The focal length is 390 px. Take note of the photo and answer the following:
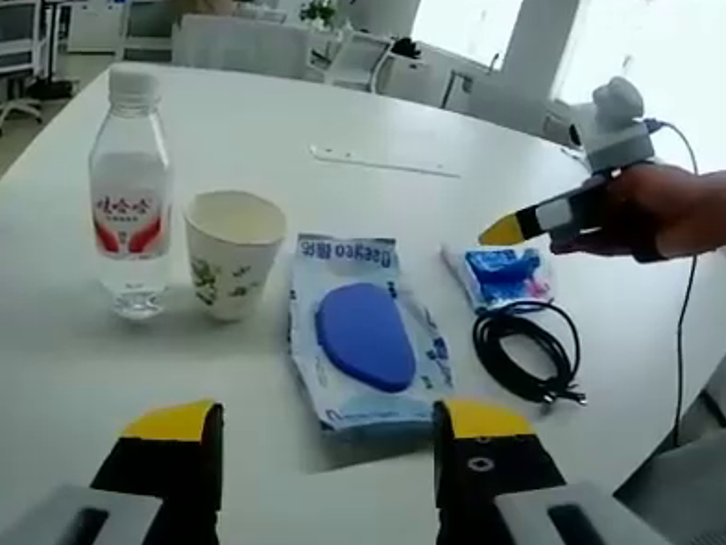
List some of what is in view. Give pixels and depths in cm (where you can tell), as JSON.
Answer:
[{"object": "paper cup", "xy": [233, 252], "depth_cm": 23.8}, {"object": "wipes pack", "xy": [364, 333], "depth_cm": 30.5}, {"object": "clear water bottle", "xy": [130, 198]}, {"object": "coiled black cable", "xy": [531, 350]}, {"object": "white round table", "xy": [281, 350], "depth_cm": 28.1}, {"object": "small blue packet", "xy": [499, 276], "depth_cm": 41.9}]

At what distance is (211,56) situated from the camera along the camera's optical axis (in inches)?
39.76

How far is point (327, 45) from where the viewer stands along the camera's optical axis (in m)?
2.636

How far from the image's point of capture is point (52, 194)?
32.6 centimetres

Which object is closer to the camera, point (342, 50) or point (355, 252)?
point (355, 252)

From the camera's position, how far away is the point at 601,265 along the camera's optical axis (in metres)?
0.598

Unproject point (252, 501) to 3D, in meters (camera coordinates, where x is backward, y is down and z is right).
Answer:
(-0.185, 0.130, -0.058)

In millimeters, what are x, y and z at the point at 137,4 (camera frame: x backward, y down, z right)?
(-1784, -1733, -1452)

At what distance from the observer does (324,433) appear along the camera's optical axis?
0.236 meters

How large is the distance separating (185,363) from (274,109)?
0.653 meters

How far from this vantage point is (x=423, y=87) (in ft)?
11.229

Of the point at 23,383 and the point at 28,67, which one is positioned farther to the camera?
the point at 28,67

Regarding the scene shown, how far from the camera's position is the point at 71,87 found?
2.431m

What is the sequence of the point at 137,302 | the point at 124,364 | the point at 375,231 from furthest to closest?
the point at 375,231, the point at 137,302, the point at 124,364

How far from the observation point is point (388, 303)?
344mm

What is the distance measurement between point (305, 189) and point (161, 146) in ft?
1.004

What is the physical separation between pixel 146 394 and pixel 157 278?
3.20 inches

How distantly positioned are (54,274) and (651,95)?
10.148ft
